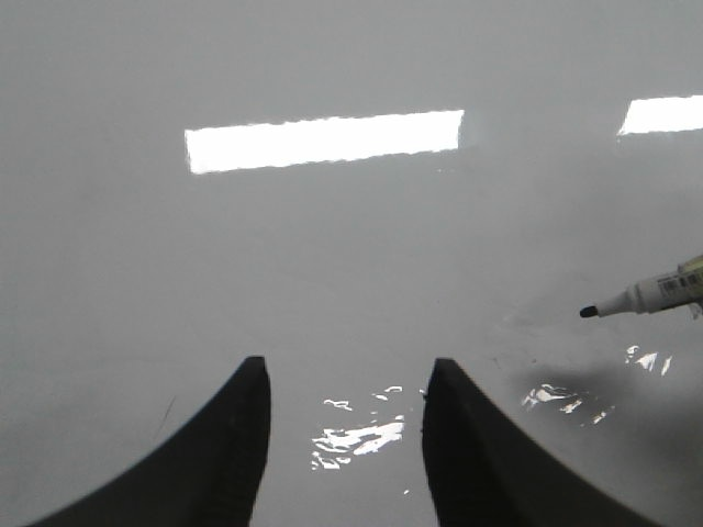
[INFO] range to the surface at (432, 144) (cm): 28.3
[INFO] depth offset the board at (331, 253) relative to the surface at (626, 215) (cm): -5.7
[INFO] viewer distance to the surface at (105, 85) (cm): 24.2
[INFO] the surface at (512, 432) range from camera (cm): 8.6
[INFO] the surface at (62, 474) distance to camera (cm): 19.6
